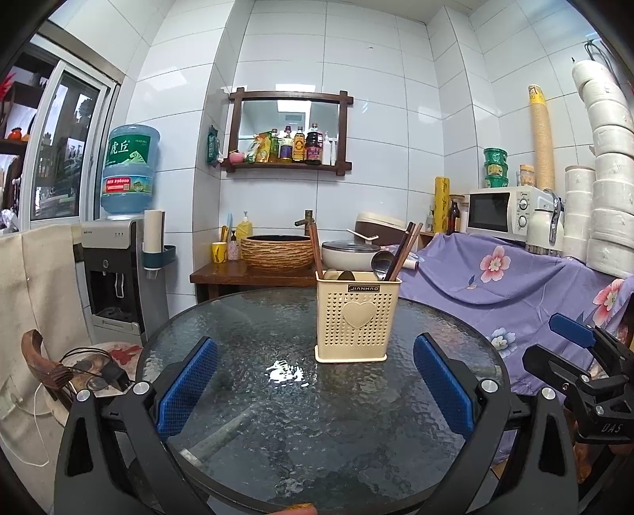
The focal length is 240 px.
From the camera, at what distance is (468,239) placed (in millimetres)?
1039

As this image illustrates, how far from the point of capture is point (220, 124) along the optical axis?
1.173 m

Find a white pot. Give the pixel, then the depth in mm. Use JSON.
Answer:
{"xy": [351, 254], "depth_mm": 1041}

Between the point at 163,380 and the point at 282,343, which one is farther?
the point at 282,343

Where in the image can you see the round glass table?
[277,436]

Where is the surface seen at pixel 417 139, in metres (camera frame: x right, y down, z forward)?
(0.688, -0.875, 1.405)

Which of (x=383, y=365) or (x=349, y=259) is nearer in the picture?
(x=383, y=365)

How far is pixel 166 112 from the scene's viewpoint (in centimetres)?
85.9

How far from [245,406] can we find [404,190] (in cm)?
153.0

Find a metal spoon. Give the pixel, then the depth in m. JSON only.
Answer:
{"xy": [382, 264], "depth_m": 0.437}

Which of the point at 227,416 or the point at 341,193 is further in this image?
the point at 341,193

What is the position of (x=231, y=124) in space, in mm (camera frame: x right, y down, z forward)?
(-529, -880, 1255)

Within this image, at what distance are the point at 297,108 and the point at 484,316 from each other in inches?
59.51

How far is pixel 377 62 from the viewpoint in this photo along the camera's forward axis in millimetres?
1255

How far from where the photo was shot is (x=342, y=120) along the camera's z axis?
131.4 cm

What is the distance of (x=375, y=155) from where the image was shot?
140.8 cm

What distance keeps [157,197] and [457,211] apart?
157.4 centimetres

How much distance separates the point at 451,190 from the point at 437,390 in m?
1.668

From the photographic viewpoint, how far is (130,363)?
45.2 cm

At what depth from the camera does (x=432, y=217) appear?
144.1cm

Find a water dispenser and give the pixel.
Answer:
(119,269)

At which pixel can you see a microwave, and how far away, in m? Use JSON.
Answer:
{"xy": [503, 212], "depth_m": 0.856}

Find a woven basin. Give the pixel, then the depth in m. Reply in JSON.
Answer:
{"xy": [277, 254], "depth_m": 1.035}
